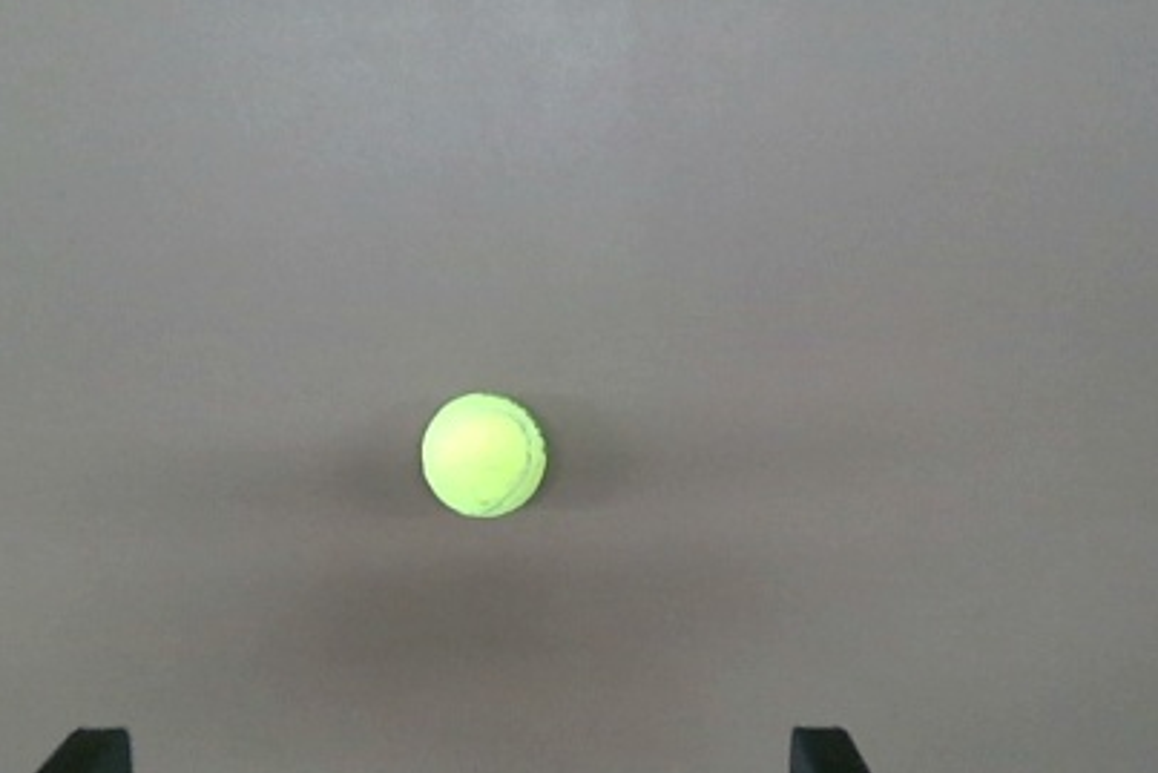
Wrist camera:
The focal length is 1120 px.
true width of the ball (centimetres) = 6.7
